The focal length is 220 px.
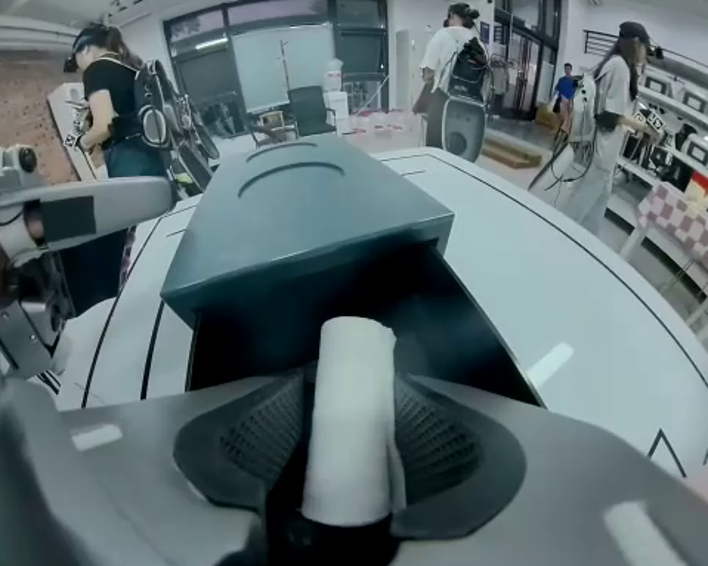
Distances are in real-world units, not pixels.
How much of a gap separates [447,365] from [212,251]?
0.134m

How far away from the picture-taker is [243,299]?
0.307ft

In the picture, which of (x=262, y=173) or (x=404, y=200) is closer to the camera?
(x=404, y=200)

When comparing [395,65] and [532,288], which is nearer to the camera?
[532,288]

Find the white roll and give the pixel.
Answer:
(351, 401)

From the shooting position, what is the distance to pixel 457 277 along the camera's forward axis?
3.84 inches

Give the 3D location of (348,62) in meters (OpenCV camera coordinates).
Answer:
(-0.094, -3.573, 2.681)

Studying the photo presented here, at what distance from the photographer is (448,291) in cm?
10.4

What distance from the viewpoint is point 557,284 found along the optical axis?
0.155 m

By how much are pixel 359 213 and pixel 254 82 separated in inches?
166.07

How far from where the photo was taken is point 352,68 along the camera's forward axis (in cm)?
276.9

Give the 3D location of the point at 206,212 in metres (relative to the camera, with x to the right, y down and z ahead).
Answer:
(-0.100, -0.047, 0.130)

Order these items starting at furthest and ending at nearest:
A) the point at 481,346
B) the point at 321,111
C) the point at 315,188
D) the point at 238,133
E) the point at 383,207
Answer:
1. the point at 238,133
2. the point at 321,111
3. the point at 315,188
4. the point at 383,207
5. the point at 481,346

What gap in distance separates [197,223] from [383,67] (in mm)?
4614

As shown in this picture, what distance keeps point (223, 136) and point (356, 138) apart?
2237 mm

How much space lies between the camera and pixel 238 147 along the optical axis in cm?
294.5

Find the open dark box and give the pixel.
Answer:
[249,325]

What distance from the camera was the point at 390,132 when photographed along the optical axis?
3.313 m

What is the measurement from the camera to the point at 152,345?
0.140 metres
